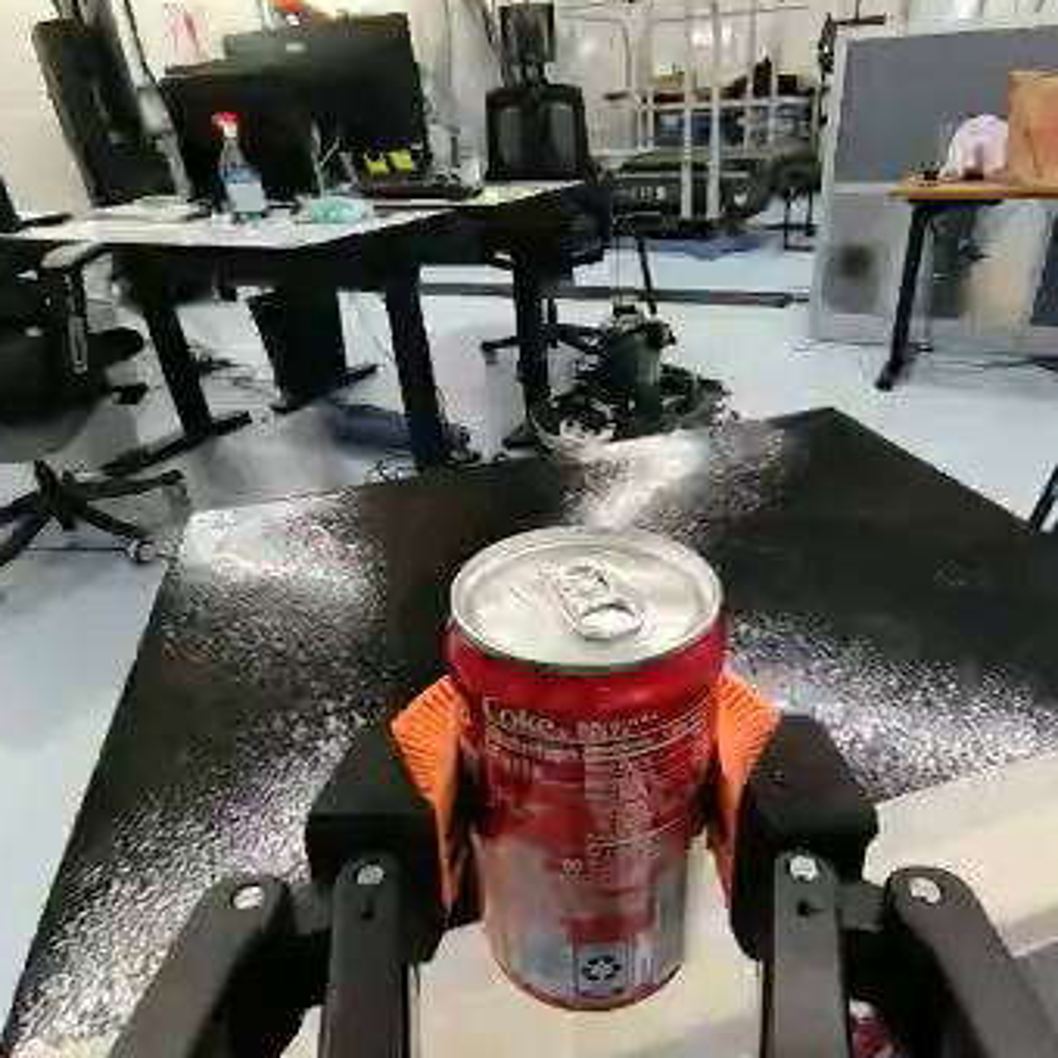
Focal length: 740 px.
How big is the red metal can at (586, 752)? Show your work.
Physical size ≈ 11.2 cm
Endpoints: (586, 530), (586, 1006)
Apparent size = 1006 − 530 = 476 px
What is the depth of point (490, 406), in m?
2.944
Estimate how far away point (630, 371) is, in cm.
237.9
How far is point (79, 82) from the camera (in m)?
3.397
